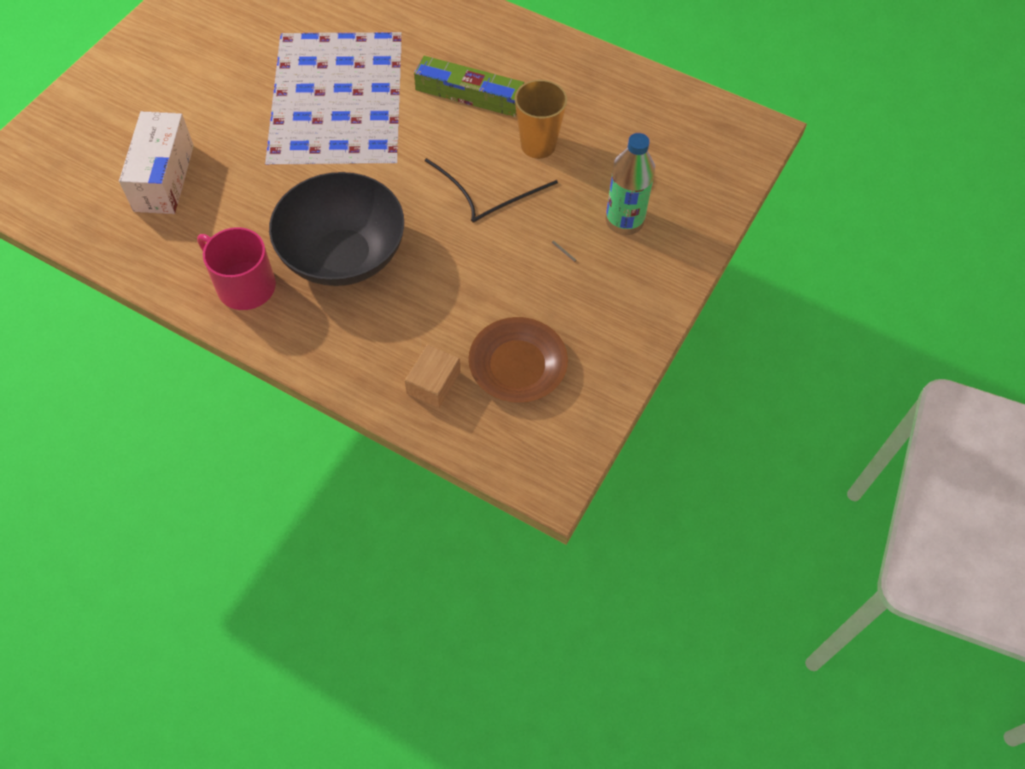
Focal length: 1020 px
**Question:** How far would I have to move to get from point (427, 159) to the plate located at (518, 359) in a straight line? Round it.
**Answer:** Approx. 0.4 metres

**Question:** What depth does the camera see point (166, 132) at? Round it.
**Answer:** Approx. 1.6 metres

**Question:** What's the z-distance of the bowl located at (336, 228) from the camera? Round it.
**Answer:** Approx. 1.6 metres

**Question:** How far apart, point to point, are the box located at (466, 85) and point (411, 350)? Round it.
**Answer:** Approx. 0.5 metres

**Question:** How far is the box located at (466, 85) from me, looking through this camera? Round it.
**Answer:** Approx. 1.7 metres

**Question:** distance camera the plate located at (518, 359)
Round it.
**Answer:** Approx. 1.5 metres

